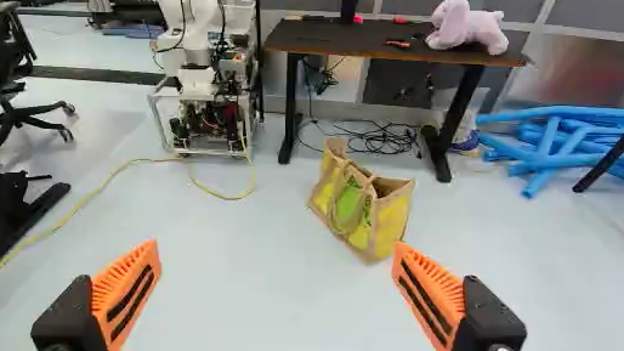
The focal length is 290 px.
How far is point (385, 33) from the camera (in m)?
1.42
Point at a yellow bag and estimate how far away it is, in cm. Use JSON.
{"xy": [387, 220], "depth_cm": 107.8}
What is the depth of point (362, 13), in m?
1.65
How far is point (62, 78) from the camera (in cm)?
269.7
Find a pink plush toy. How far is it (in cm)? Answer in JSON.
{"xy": [466, 26], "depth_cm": 114.7}
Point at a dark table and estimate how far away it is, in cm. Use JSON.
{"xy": [327, 38], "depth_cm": 133.7}
